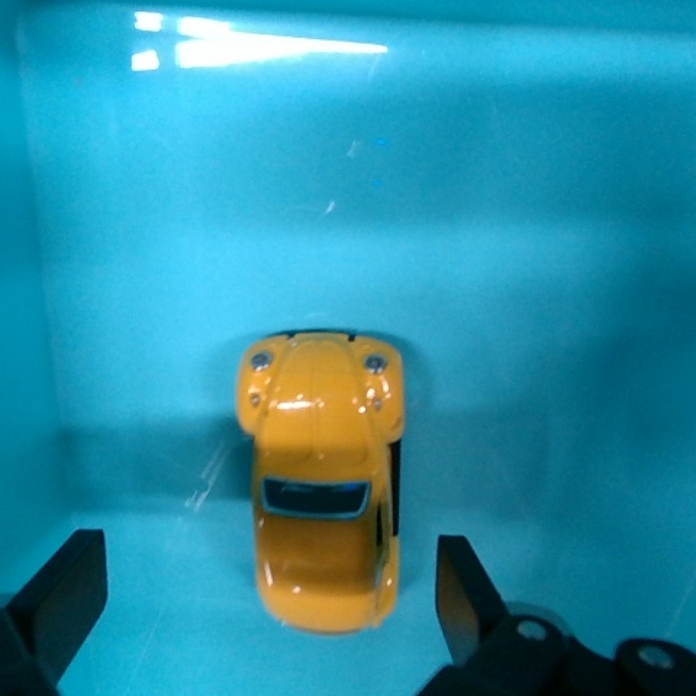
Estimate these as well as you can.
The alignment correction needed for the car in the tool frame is 14 millimeters to the right and 28 millimeters up.
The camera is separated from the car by 155 millimeters.
